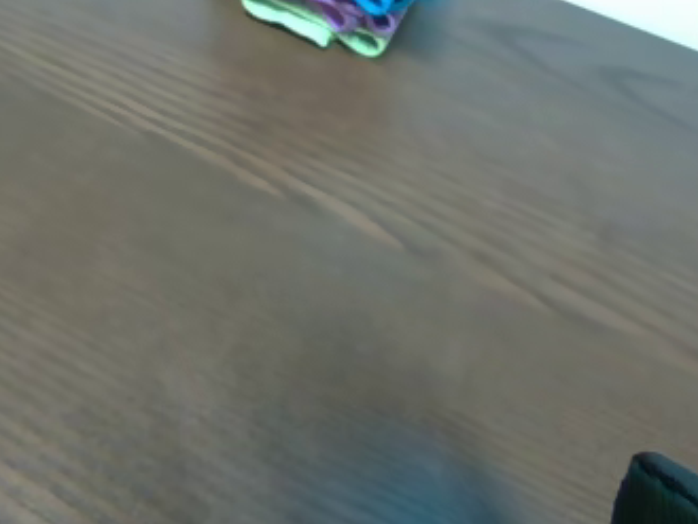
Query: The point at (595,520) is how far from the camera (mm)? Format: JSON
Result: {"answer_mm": 258}
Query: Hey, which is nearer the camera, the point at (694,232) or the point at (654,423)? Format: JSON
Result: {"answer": "point at (654,423)"}
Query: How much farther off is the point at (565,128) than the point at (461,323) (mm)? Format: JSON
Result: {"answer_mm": 132}
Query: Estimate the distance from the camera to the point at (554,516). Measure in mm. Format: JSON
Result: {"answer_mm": 255}
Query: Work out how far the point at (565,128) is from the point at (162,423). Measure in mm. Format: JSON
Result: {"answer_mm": 314}
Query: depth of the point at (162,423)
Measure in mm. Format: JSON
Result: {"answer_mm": 237}
